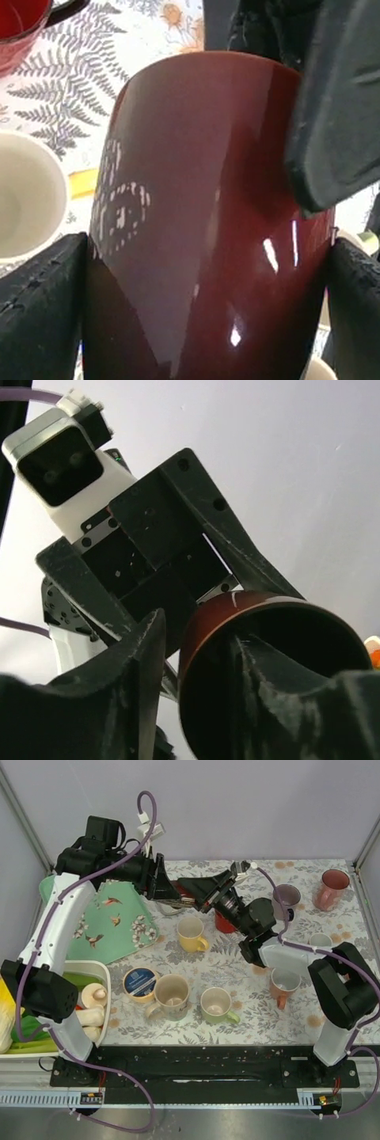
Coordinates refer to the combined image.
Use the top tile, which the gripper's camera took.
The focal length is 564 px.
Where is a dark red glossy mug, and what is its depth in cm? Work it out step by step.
Position in the image: (205, 199)
Edges: (91, 241), (324, 262)
Size in pixels = sqrt((324 - 91)^2 + (262 - 241)^2) = 234 px
True size: about 5.4 cm
Depth = focal length * true size / size in pixels = 564 * 5.4 / 234 = 13.0 cm
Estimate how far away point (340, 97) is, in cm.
12.1
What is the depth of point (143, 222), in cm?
12.3
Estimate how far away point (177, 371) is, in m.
0.11
